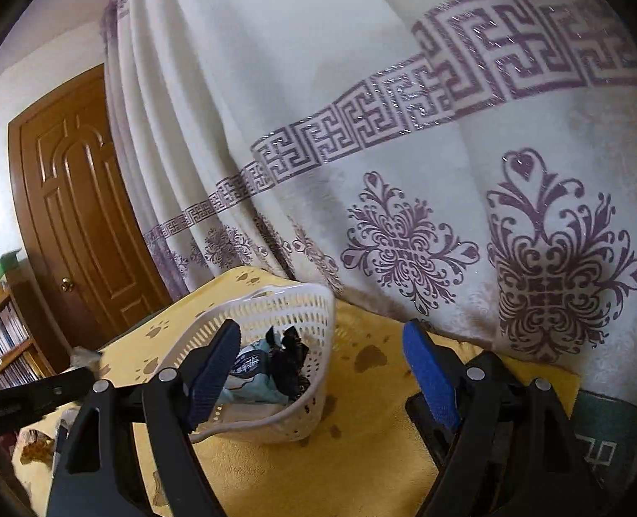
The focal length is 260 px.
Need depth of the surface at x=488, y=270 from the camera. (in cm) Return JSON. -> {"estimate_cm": 16.4}
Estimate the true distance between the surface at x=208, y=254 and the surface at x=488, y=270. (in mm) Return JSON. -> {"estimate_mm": 670}
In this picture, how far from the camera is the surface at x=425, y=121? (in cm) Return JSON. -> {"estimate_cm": 13.9}
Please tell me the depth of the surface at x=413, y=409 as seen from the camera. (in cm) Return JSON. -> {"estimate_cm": 14.8}
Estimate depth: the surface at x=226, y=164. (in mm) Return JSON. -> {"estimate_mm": 407}
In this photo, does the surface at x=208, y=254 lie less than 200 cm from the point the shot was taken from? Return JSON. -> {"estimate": true}
